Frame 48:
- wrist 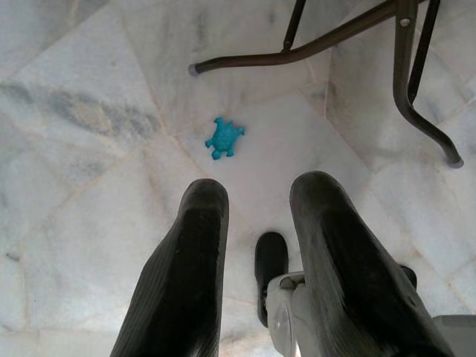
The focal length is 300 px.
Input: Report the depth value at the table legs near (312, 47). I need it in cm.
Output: I'd say 47.9 cm.
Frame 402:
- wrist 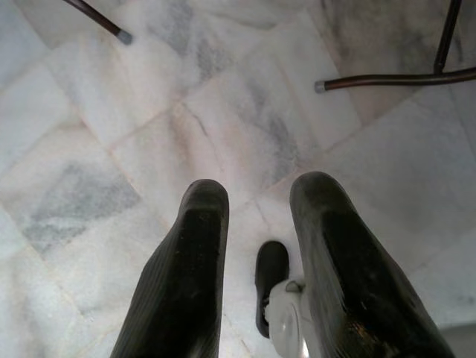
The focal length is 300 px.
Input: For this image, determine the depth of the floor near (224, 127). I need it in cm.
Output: 68.3 cm from the camera.
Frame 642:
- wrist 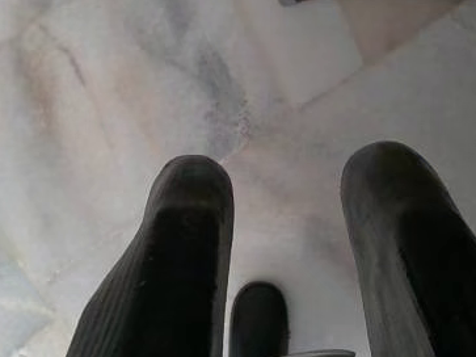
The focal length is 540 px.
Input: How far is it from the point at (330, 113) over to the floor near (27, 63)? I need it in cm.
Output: 38.8 cm
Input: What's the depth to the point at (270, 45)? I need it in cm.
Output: About 66.9 cm from the camera.
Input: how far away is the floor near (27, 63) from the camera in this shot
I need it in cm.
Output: Around 66.4 cm.
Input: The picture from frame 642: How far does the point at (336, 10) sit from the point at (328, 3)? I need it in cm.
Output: That's roughly 1.3 cm.
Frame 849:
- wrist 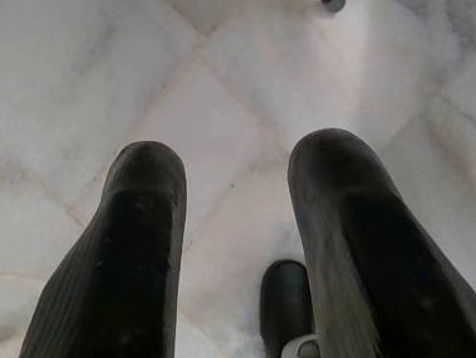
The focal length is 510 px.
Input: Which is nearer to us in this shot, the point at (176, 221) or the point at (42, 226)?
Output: That would be the point at (176, 221).
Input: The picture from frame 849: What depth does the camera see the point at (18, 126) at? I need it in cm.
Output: The point at (18, 126) sits about 63.9 cm away.
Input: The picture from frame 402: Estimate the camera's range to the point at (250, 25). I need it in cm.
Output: I'd estimate 70.5 cm.
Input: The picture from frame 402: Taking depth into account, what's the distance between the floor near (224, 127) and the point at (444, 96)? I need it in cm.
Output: Looks like 52.5 cm.
